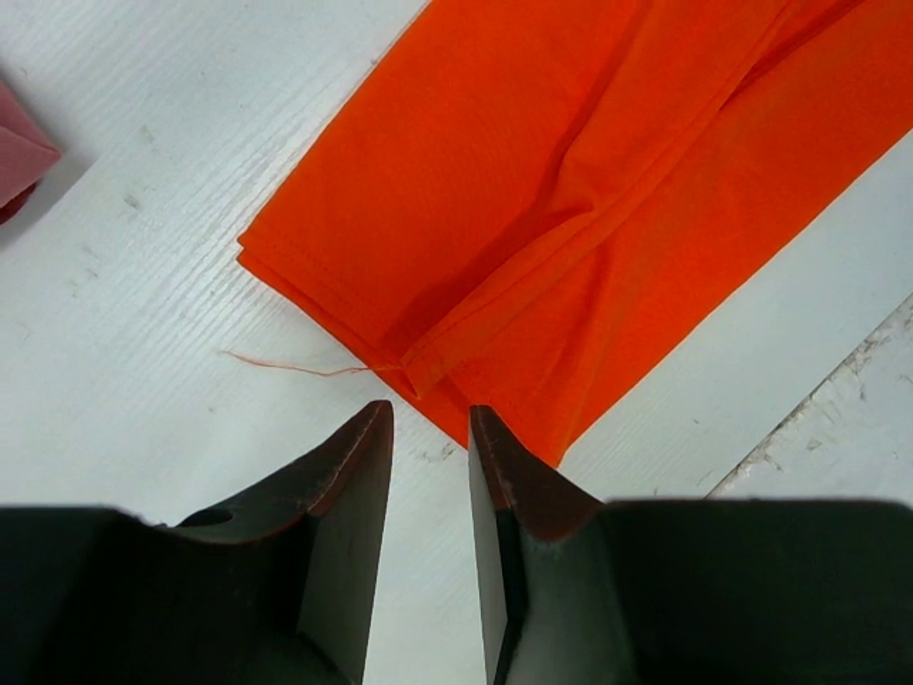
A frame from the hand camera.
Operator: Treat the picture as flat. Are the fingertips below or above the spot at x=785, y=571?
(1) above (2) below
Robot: (1)
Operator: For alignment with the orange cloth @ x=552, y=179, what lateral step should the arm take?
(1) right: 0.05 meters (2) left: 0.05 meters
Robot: (1)
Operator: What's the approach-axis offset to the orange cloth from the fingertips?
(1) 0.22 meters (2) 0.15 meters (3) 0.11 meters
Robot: (2)
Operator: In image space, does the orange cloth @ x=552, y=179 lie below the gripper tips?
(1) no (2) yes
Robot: (1)
